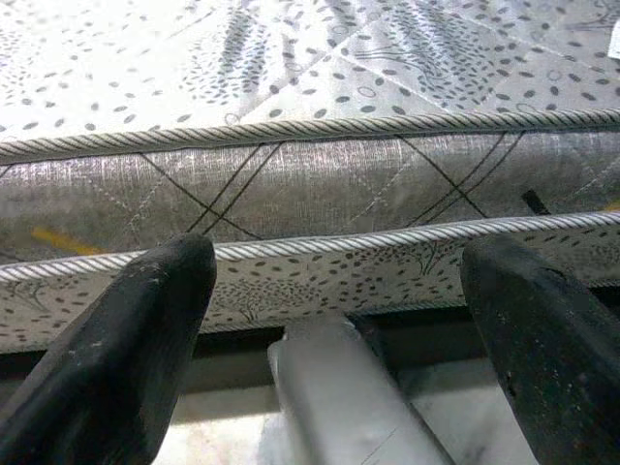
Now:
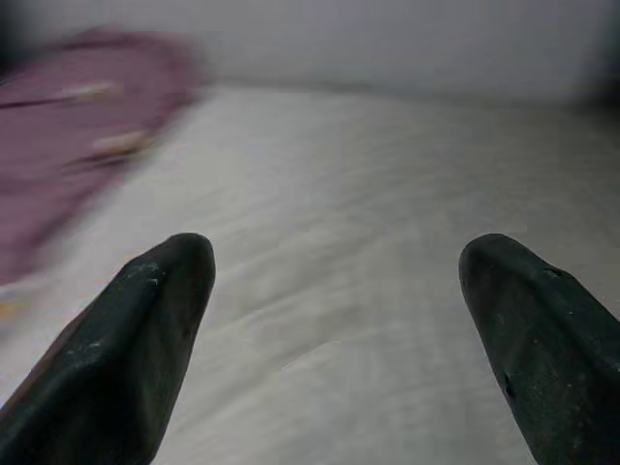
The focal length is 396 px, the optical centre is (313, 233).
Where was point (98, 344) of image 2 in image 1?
on the gripper
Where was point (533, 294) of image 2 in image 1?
on the gripper
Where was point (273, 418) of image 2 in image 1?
out of view
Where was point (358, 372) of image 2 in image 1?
out of view
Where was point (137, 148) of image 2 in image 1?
out of view
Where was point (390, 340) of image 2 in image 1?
out of view
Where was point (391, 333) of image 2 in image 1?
out of view
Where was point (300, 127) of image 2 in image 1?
out of view
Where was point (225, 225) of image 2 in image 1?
out of view
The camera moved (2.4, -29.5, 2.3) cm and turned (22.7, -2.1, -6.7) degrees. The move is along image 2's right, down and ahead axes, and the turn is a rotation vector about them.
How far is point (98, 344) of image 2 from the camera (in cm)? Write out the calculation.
In image 1: it moves with the camera, so can't triangulate
Estimated depth ≈ 5.7 cm
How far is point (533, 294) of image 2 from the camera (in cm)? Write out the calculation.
In image 1: it moves with the camera, so can't triangulate
Estimated depth ≈ 7.1 cm
